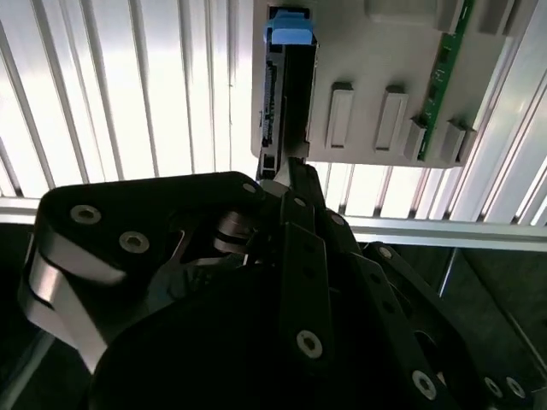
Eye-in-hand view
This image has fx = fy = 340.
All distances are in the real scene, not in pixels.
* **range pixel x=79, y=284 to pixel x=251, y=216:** 5.3 centimetres
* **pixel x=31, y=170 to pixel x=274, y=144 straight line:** 31.7 centimetres
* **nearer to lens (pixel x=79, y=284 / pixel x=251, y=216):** Pixel x=79, y=284
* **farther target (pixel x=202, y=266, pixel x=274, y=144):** Pixel x=274, y=144
